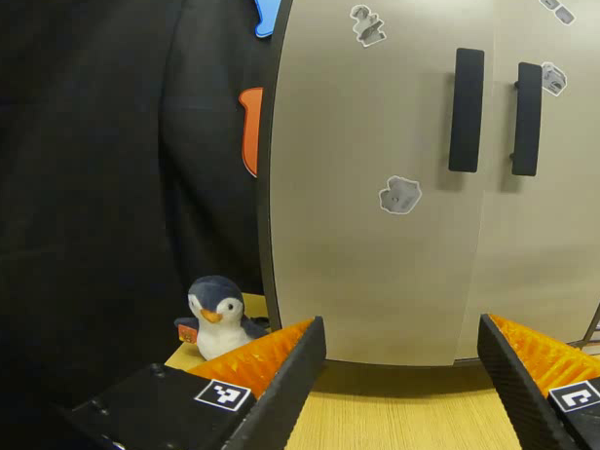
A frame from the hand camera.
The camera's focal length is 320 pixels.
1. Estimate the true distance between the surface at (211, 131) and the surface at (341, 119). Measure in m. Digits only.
0.635
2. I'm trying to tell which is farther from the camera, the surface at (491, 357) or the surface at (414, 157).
surface at (414, 157)
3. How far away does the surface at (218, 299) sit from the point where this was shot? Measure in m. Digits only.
0.518
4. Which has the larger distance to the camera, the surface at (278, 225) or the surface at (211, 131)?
surface at (211, 131)
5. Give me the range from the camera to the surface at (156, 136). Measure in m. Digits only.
0.785
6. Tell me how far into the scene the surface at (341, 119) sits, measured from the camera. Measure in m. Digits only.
0.310
